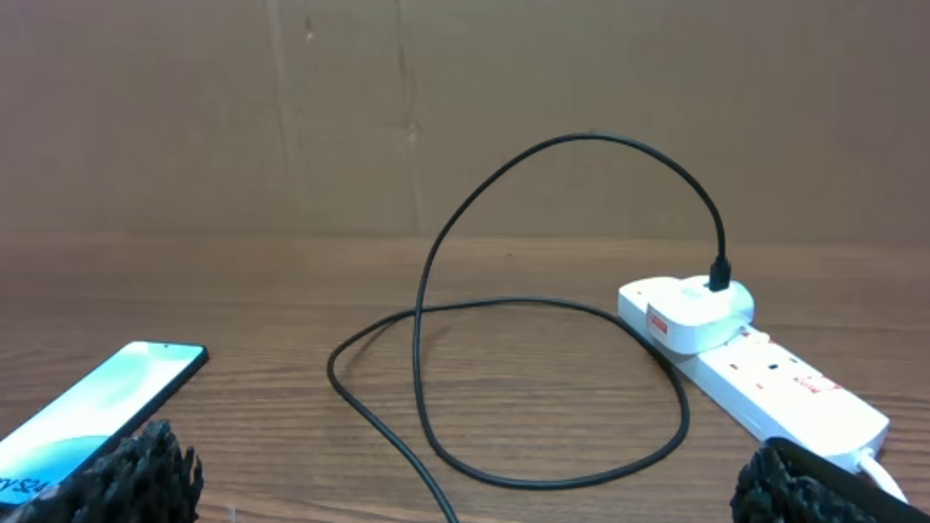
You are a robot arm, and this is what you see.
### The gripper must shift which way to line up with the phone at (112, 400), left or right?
Left.

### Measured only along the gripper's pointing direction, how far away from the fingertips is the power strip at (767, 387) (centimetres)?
21.5 centimetres.

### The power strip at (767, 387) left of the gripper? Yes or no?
No.

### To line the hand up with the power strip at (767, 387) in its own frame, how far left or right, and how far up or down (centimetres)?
17.7 centimetres right and 14.8 centimetres down.

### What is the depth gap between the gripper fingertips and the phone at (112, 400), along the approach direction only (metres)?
0.245 metres.

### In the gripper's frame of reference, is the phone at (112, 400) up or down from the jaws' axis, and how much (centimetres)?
18.5 centimetres down.

